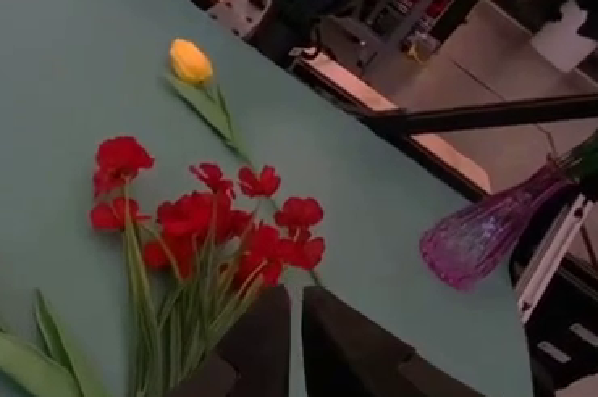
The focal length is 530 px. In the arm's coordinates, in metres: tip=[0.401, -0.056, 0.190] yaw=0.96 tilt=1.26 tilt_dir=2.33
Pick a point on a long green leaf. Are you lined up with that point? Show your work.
Long green leaf: at (16, 359)
Spot straight below the gripper: below the image
Offset right in the image ≈ -0.036 m
Offset up in the image ≈ 0.077 m
Image right, in the arm's axes = (cos(yaw), sin(yaw)) = (cos(0.96), sin(0.96)) = (0.574, 0.819)
Image up, in the arm's axes = (-sin(yaw), cos(yaw)) = (-0.819, 0.574)
Move = offset right × image right + offset up × image up = -0.036 × (0.574, 0.819) + 0.077 × (-0.819, 0.574) = (-0.084, 0.015) m
Target = tip + move = (0.401, -0.056) + (-0.084, 0.015) = (0.317, -0.041) m
Distance to move = √((-0.084)² + 0.015²) = 0.085 m
Lined up (within 0.02 m)? 0.085 ≥ 0.02, so no
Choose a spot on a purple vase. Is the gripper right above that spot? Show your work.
Purple vase: at (466, 246)
Spot straight below the gripper: below the image
Offset right in the image ≈ 0.307 m
Offset up in the image ≈ 0.292 m
Image right, in the arm's axes = (cos(yaw), sin(yaw)) = (cos(0.96), sin(0.96)) = (0.574, 0.819)
Image up, in the arm's axes = (-sin(yaw), cos(yaw)) = (-0.819, 0.574)
Move = offset right × image right + offset up × image up = 0.307 × (0.574, 0.819) + 0.292 × (-0.819, 0.574) = (-0.063, 0.419) m
Target = tip + move = (0.401, -0.056) + (-0.063, 0.419) = (0.338, 0.363) m
Distance to move = √((-0.063)² + 0.419²) = 0.424 m
Lined up (within 0.02 m)? 0.424 ≥ 0.02, so no
